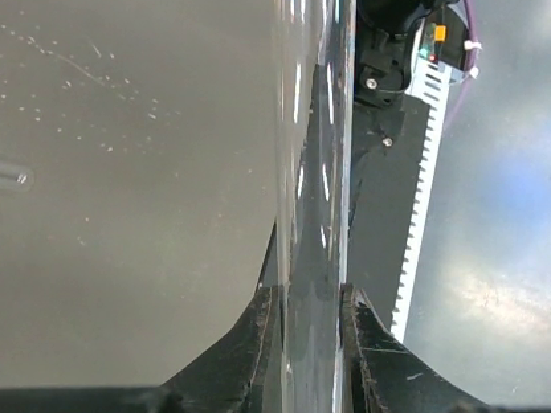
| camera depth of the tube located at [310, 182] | 12.9 centimetres. |
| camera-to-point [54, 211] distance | 36.8 centimetres. |
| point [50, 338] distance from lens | 34.6 centimetres. |
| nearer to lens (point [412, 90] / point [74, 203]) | Point [74, 203]. |
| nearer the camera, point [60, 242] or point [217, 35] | Point [60, 242]. |
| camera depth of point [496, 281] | 45.6 centimetres. |
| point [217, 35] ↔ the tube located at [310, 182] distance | 34.6 centimetres. |
